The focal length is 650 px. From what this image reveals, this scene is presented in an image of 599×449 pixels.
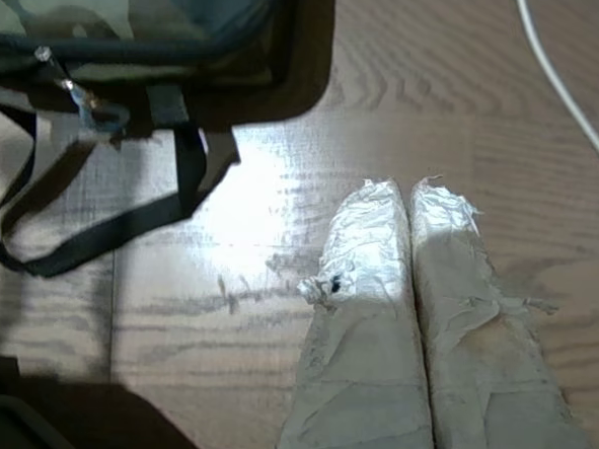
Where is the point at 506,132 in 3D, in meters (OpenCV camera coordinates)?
(0.192, -0.086, 0.598)

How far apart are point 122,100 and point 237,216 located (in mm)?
142

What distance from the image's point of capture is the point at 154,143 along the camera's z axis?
61.7 cm

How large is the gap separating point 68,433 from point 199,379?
5.12 inches

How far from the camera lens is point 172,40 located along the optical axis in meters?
0.455

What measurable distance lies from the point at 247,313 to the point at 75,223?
0.590ft

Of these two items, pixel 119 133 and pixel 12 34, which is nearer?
pixel 12 34

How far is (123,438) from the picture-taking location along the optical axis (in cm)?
60.1

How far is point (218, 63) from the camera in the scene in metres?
0.472

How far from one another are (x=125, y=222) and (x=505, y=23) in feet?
1.310

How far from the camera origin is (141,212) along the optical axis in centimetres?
60.8

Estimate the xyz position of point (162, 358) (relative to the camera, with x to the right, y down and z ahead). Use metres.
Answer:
(-0.125, 0.123, 0.604)

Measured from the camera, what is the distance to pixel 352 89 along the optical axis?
24.02 inches

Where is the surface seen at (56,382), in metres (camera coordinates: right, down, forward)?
(-0.223, 0.146, 0.609)

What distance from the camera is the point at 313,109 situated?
2.004 feet

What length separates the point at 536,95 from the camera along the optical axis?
598mm

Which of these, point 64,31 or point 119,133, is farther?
point 119,133

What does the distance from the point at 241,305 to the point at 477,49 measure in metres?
0.325

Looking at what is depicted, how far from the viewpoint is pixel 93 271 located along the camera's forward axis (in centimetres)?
61.3

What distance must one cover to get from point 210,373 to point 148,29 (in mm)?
306

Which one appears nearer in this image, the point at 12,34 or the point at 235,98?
the point at 12,34
